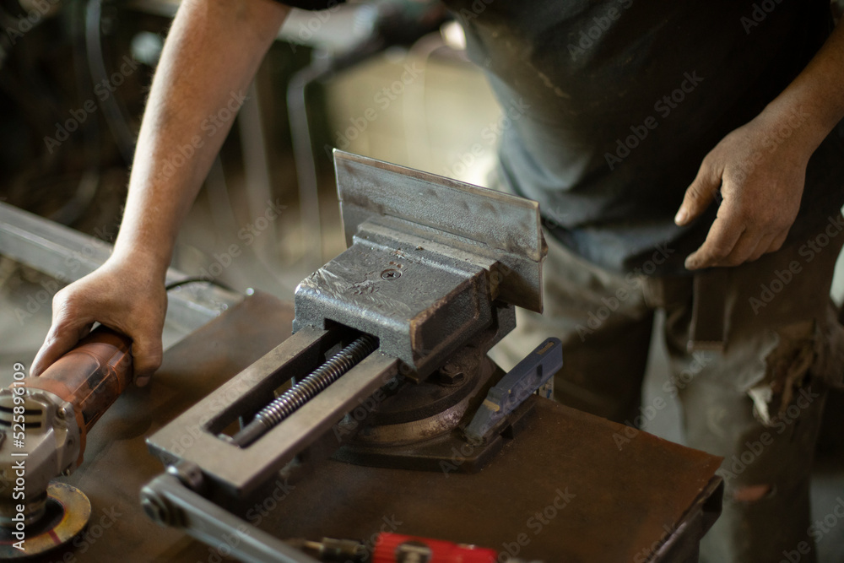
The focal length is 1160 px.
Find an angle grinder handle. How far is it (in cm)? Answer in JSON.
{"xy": [89, 375], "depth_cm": 97.3}
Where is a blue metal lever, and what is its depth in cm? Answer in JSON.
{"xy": [516, 388], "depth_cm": 96.3}
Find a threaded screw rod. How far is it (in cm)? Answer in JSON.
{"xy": [305, 390], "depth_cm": 89.8}
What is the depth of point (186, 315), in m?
1.23
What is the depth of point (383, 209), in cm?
100.2
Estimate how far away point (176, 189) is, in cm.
110.4
